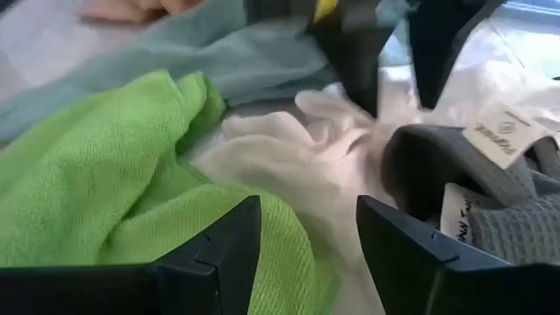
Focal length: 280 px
> Suppose a robot must pull the lime green towel located at column 106, row 204, not push it, so it ends up further off-centre in the image. Which side of the lime green towel located at column 106, row 204 should the gripper hold, left or right?
Left
> With col = 1 - int(2 * x / width), which index would the cloth located at column 521, row 246 get, column 1 or column 0?
Column 0
> For someone standing behind the camera and looking the same way, is the lime green towel located at column 106, row 204 to their left or right?
Left
